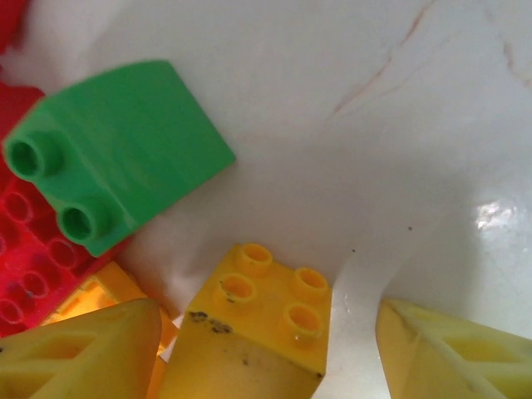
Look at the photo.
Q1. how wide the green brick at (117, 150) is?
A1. About 4.1 centimeters

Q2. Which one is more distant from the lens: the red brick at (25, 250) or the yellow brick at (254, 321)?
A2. The red brick

